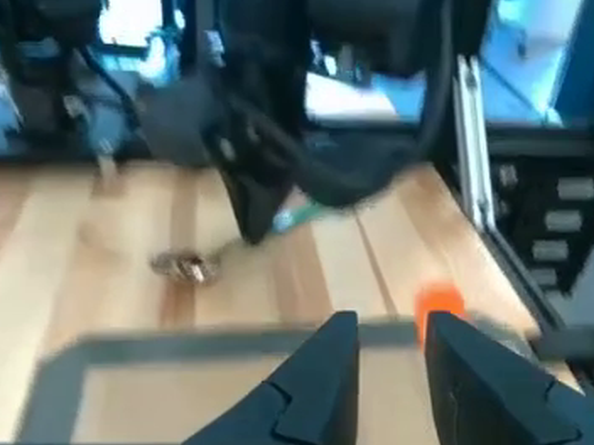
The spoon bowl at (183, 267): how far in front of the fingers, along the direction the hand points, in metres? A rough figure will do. About 0.27 m along the axis.
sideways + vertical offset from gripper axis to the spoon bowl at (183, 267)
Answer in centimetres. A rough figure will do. Shift 13 cm left and 9 cm down.
